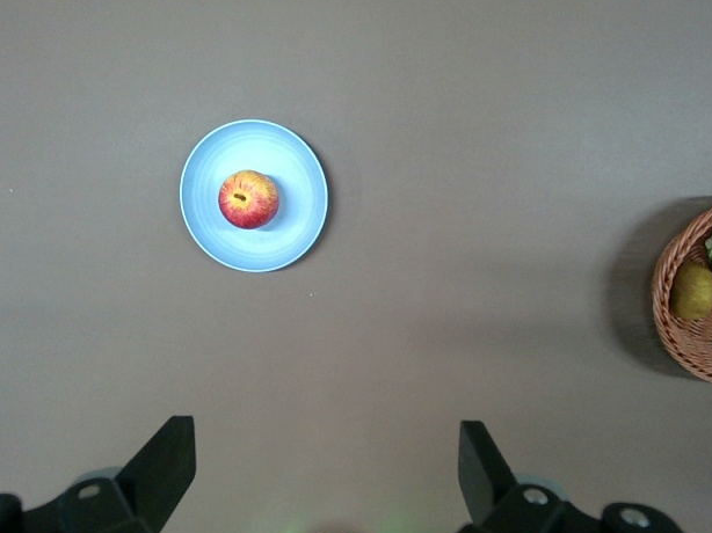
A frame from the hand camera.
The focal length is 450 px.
Query: Estimate the true distance between the surface at column 500, row 42 and the surface at column 183, row 399. A rough figure will do.
Result: roughly 66 cm
Query: Depth-wise, which is further back, the surface at column 198, row 426 or the surface at column 525, row 17?
Result: Probably the surface at column 198, row 426.
Query: How far into the scene is the surface at column 123, row 37, counting from the camera? A rough figure will do.
Result: 60 cm or so.
Query: Which sits in front relative to the camera, the surface at column 500, row 42 or the surface at column 183, row 399?
Result: The surface at column 500, row 42 is nearer the lens.
Query: Checking: how far is the surface at column 130, row 305 from my camera right now? A rough figure will do.
Result: 65 cm or so.
Query: From this vantage point, how far off is the surface at column 31, row 468? A rough figure will do.
Result: That's 70 cm.
